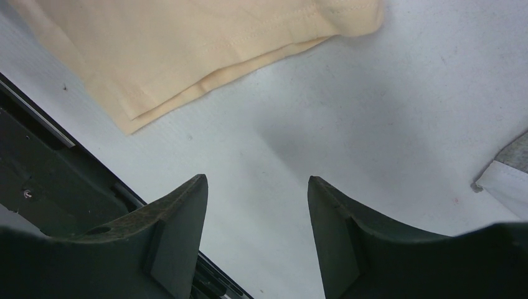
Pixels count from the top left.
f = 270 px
Question: Estimate the left/right move needed to align the gripper with the grey garment near (512, 156).
Options: right by 15.7 centimeters | left by 15.7 centimeters
Answer: right by 15.7 centimeters

Question: What is the separation between the fingertips and the cream fabric near (152, 51)?
Options: 5.9 centimeters | 11.5 centimeters | 22.4 centimeters
Answer: 11.5 centimeters

Question: How far forward, along the gripper's axis, is the grey garment near (512, 156) from the tips of the jaws?
Options: 4.1 centimeters | 8.6 centimeters | 2.0 centimeters
Answer: 2.0 centimeters

